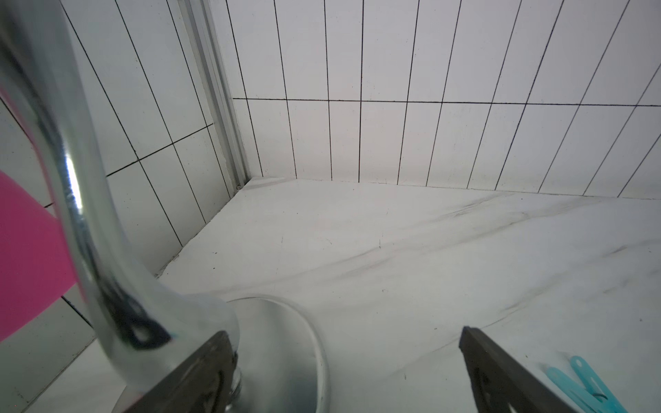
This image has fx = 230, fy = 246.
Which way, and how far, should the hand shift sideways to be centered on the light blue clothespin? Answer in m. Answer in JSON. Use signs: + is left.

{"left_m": -0.184}

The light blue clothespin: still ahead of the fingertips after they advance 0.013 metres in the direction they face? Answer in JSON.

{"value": true}

